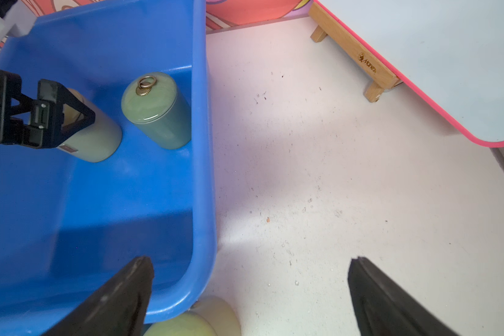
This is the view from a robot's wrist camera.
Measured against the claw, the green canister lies left.
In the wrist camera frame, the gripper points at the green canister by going up.
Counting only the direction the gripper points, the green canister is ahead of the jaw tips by 21cm.
